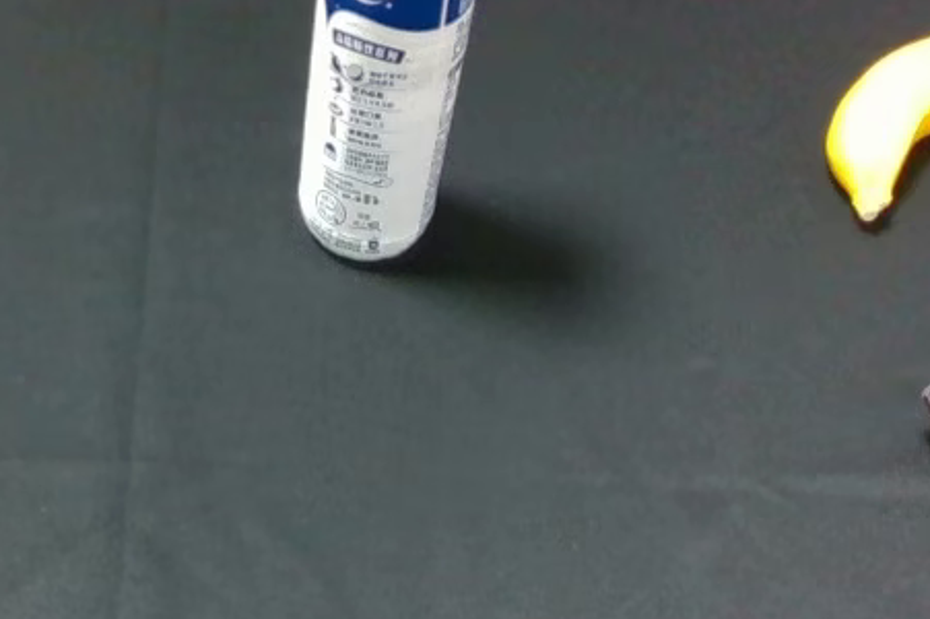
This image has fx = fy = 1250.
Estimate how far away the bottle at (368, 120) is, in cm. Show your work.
True size ≈ 4.7 cm
Edges: (307, 115), (448, 128)
Size in the image = sqrt((448 - 307)^2 + (128 - 115)^2) = 142 px
Distance = focal length * true size / size in the image = 1250 * 4.7 / 142 = 41.4 cm
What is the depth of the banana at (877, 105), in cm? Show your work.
True size ≈ 3.2 cm
Edges: (852, 87), (920, 138)
Size in the image = sqrt((920 - 852)^2 + (138 - 87)^2) = 85 px
Distance = focal length * true size / size in the image = 1250 * 3.2 / 85 = 47.1 cm
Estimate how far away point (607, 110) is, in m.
0.504
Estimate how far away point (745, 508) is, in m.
0.408
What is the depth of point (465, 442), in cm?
41.4
